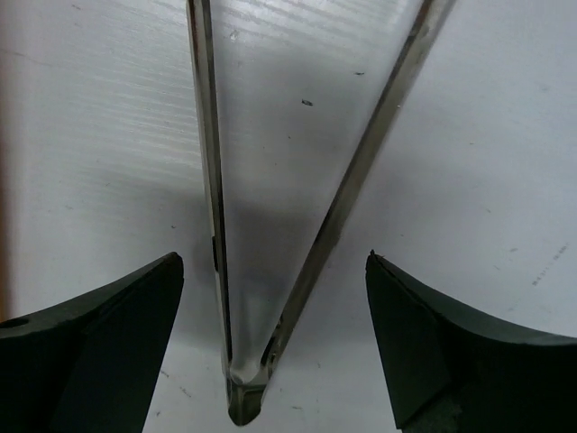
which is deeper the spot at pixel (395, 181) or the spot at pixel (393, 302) spot at pixel (395, 181)
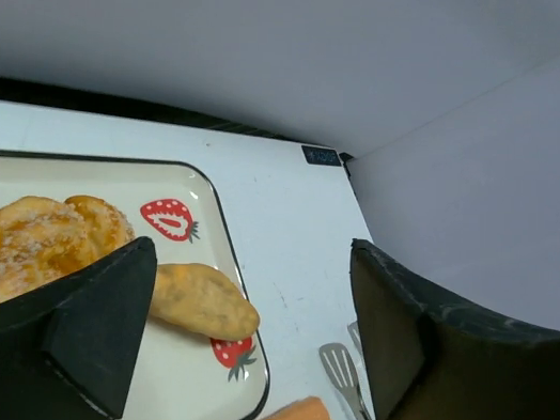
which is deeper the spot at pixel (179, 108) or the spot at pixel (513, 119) spot at pixel (513, 119)
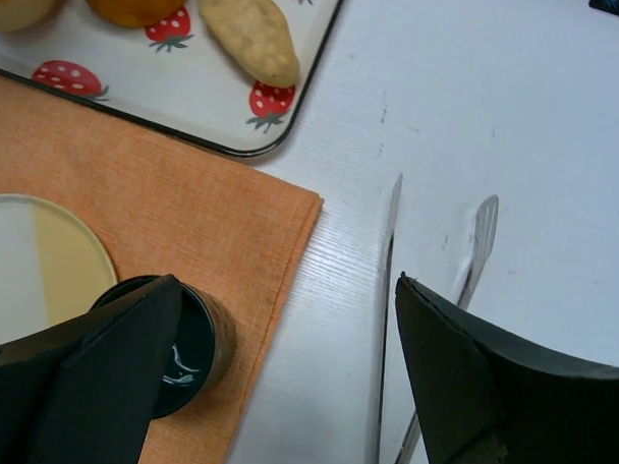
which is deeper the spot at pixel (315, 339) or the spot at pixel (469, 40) spot at pixel (469, 40)
